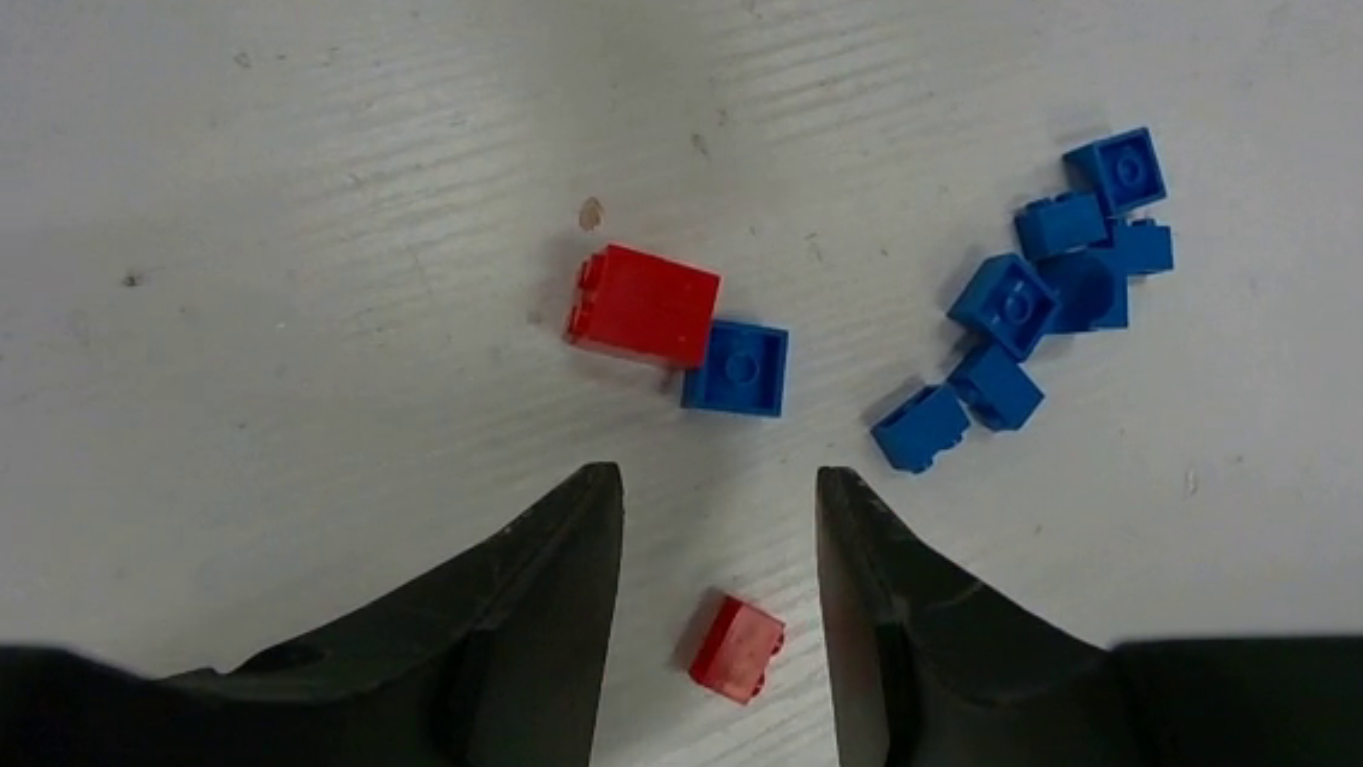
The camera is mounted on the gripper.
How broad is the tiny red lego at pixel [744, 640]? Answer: 0.4 inches
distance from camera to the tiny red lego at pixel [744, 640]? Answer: 6.5 inches
